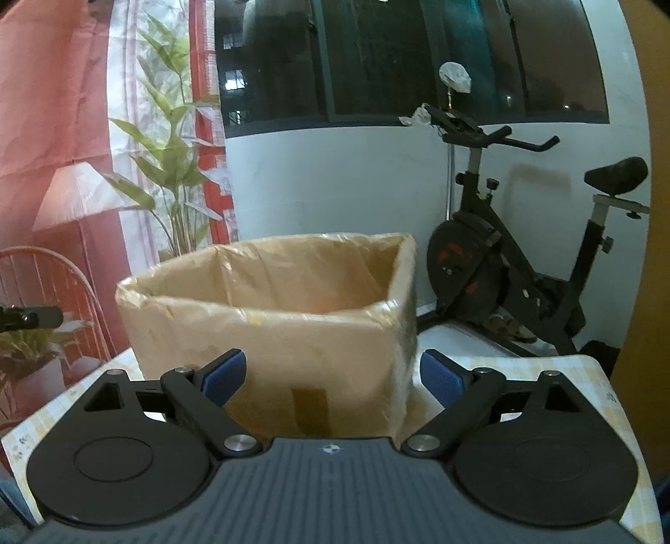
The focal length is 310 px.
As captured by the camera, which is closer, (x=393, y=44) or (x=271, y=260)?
(x=271, y=260)

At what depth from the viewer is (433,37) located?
4.421 feet

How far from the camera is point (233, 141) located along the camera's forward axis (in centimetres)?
107.3

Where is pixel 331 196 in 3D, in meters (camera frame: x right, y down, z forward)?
(0.006, -0.340, 1.301)

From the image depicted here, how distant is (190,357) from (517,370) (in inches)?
17.33

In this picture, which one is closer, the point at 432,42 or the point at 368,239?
the point at 368,239

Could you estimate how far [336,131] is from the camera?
4.092ft

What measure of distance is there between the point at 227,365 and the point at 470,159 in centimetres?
124.8

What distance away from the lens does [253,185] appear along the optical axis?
45.28 inches

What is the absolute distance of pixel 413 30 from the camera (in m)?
1.34

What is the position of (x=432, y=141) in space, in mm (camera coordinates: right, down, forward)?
(525, -688, 1433)

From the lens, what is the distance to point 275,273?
41.5 centimetres

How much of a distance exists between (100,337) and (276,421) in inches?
21.86

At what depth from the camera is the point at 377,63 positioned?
1.35 metres

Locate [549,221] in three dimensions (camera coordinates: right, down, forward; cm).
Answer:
(90.3, -22.3, 104.3)

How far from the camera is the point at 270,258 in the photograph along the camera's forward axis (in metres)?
0.41

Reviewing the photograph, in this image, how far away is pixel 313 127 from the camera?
1.22 meters

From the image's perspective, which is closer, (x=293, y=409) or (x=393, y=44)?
(x=293, y=409)

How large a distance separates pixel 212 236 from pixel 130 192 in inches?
11.19

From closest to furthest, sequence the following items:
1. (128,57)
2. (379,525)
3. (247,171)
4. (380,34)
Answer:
(379,525) → (128,57) → (247,171) → (380,34)

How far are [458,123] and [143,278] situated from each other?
4.185ft

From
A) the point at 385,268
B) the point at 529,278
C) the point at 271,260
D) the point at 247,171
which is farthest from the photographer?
the point at 247,171

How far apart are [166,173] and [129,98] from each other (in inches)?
8.79
